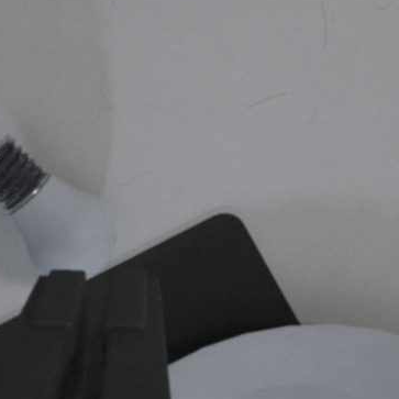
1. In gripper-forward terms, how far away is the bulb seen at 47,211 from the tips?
The bulb seen at 47,211 is 115 mm ahead.
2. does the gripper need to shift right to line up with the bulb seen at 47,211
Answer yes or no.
No
